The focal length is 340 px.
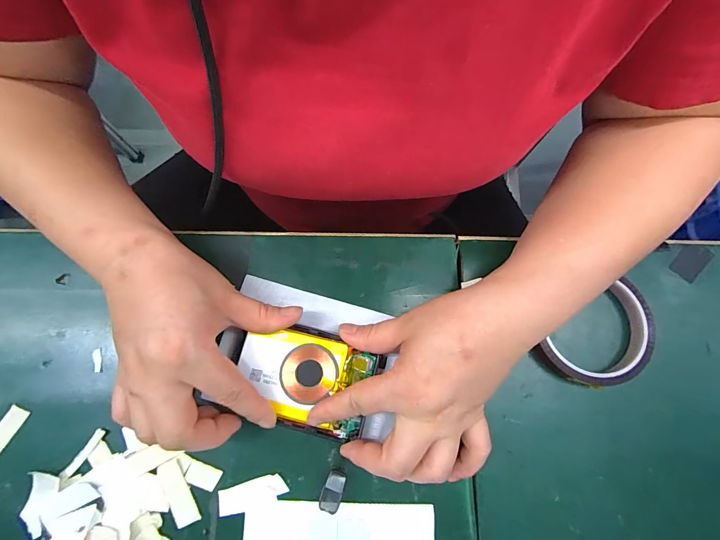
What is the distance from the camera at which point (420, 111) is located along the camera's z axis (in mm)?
187

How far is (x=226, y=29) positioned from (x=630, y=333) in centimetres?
34.3

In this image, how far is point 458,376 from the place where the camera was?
202 mm

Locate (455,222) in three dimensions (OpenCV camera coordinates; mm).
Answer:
(115, -57, 412)

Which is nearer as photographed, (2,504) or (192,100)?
(192,100)

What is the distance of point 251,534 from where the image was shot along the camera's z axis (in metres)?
0.24

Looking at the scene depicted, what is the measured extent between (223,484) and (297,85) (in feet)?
0.88

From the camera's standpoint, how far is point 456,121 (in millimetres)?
192

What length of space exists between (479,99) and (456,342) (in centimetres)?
13.6

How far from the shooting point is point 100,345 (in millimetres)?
268

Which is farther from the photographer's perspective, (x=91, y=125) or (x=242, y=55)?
(x=91, y=125)

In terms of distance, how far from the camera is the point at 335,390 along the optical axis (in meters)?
0.25

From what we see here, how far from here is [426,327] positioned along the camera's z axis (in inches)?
8.39

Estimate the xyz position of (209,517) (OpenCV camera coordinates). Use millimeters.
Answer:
(-106, 174, 240)

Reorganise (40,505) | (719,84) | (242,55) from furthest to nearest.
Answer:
(40,505) > (719,84) > (242,55)

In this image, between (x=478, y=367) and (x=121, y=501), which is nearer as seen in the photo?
(x=478, y=367)

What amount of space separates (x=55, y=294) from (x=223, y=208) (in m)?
0.27

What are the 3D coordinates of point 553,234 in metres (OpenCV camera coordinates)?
(0.125, -0.023, 0.221)

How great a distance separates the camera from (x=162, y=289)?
201mm

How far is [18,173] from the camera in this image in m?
0.22

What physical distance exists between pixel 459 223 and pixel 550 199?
156 mm

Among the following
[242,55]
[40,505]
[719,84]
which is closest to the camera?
[242,55]

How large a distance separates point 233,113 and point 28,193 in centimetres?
14.8
